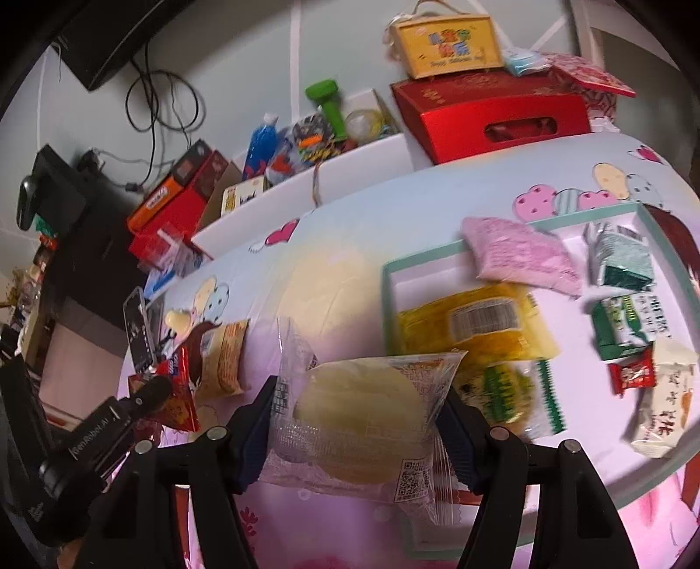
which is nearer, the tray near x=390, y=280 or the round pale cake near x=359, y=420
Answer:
That would be the round pale cake.
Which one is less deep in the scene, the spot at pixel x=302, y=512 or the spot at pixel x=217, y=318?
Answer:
The spot at pixel x=302, y=512 is closer.
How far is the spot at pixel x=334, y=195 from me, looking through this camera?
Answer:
About 37.9 cm.
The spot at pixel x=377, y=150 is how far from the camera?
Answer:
That's 32.4 cm.
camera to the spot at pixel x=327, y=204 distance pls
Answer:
Maybe 35.5 cm.
